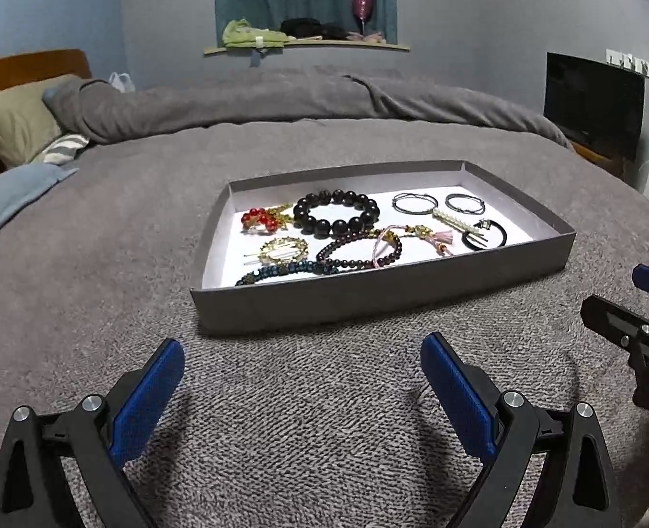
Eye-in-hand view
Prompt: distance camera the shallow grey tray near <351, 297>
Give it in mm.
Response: I'd estimate 160 mm.

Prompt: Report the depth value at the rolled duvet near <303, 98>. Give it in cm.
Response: I'd say 71.3 cm.

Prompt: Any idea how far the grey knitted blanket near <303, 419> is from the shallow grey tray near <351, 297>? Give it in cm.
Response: Roughly 7.0 cm.

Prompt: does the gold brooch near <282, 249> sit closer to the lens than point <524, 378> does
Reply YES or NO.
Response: NO

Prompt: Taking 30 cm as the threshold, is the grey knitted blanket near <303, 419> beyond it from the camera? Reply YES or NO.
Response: NO

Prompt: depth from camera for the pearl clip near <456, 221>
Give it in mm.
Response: Depth: 264 mm.

